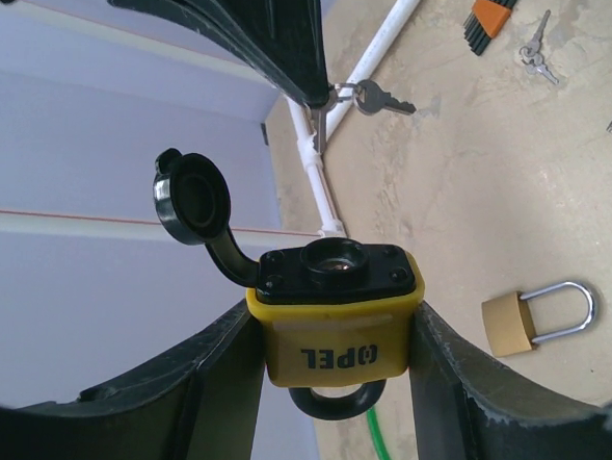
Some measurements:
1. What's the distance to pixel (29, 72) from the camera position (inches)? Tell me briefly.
The camera is 34.3 inches from pixel (29, 72).
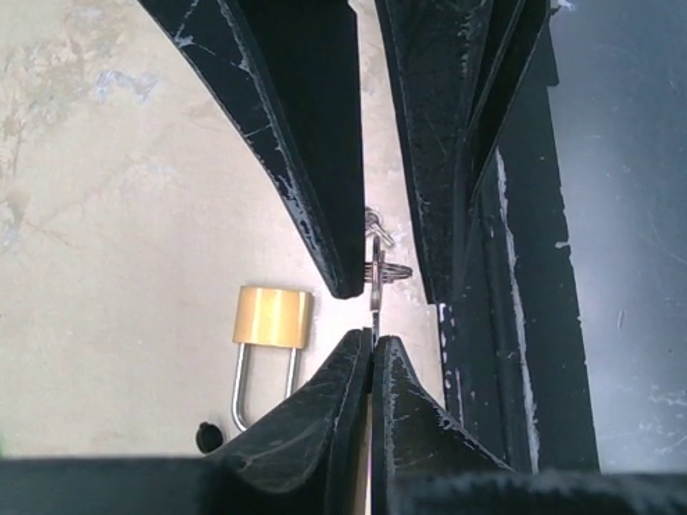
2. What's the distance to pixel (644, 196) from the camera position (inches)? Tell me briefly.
The camera is 18.7 inches from pixel (644, 196).
